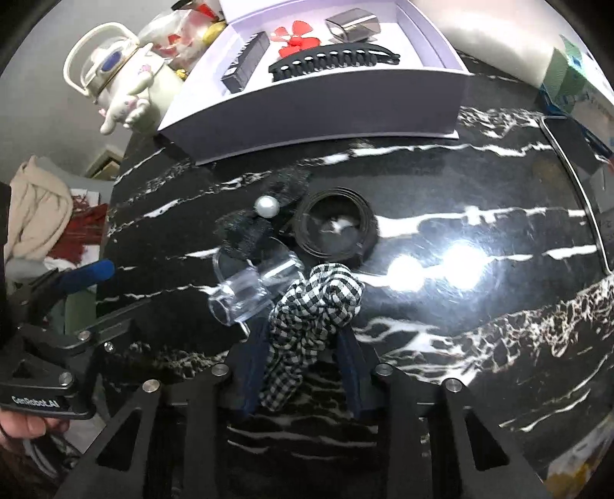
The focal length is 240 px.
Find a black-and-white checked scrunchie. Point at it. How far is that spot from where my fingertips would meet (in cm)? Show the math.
Where the fingertips would meet: pixel (304, 327), depth ≈ 12.9 cm
Black-and-white checked scrunchie: pixel (318, 305), depth ≈ 10.6 cm
Ahead = object depth − fingertip depth = 10.6 − 12.9 = -2.3 cm
Right of the fingertips ≈ 0.6 cm
Down from the fingertips ≈ -1.7 cm
Total distance = √(ahead² + right² + down²) = √((-2.3)² + 0.6² + (-1.7)²) = 2.9 cm
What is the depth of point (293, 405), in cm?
12.8
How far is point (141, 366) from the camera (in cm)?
17.8
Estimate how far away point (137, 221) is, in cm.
21.9
